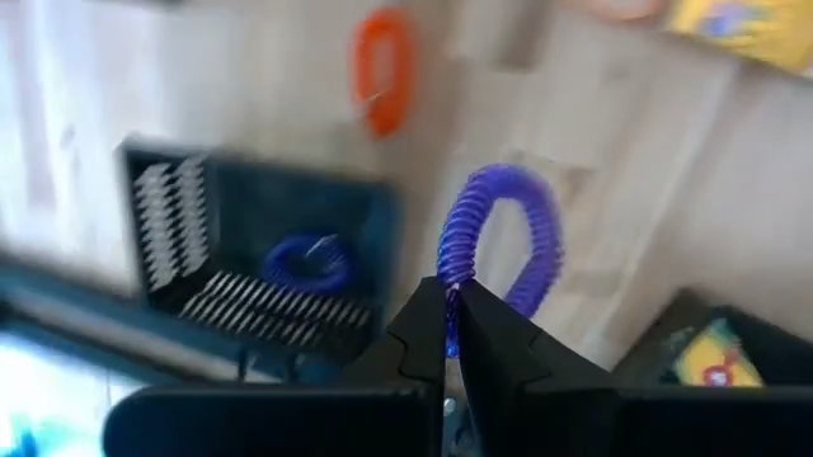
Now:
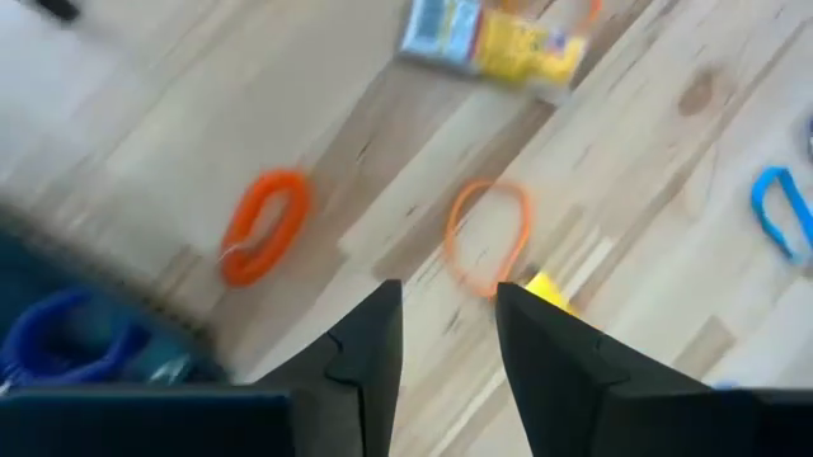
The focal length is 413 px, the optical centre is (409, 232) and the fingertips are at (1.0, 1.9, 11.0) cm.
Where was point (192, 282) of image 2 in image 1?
[352, 148]
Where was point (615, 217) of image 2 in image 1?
out of view
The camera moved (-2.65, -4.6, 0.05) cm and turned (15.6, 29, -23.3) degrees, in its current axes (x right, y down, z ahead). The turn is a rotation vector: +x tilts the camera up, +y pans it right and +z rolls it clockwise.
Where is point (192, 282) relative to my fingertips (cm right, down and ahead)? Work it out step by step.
Match in image 1: (352, 148)
Lens distortion: small
Without the rotation = (352, 148) rotated by (-15.6, -29, 23.3) degrees = (136, 189)
Parallax in y = 189 - 282 = -93 px
Pixels from centre = 189 - 232 = -43 px
Depth = (focal length * move down - pixels from centre * move ahead) / parallax = (413 * (-4.6) - (-43) * 0.05) / (-93) = (-1899.8 - (-2.15)) / (-93) = -1897.65 / (-93) = 20.4 cm
Right of the camera = (x - centre x) * depth / focal length = (192 - 409) * 20.4 / 413 = -10.7 cm
Down from the camera = (y - centre y) * depth / focal length = (282 - 232) * 20.4 / 413 = 2.5 cm
Offset = (right, down, depth) - fingertips = (-10.7, 2.5, 20.4) - (1.0, 1.9, 11.0) = (-11.7, 0.6, 9.4) cm
Between the fingers? no
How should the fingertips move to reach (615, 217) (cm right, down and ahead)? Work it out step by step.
Match in image 1: out of view, so can't triangulate
Depth by eye ~ 25.8 cm
Right of the camera = (x - centre x) * depth / focal length = (615 - 409) * 25.8 / 413 = 12.9 cm
Down from the camera = (y - centre y) * depth / focal length = (217 - 232) * 25.8 / 413 = -0.9 cm
Offset = (right, down, depth) - fingertips = (12.9, -0.9, 25.8) - (1.0, 1.9, 11.0) = (11.9, -2.8, 14.8) cm
Between the fingers? no
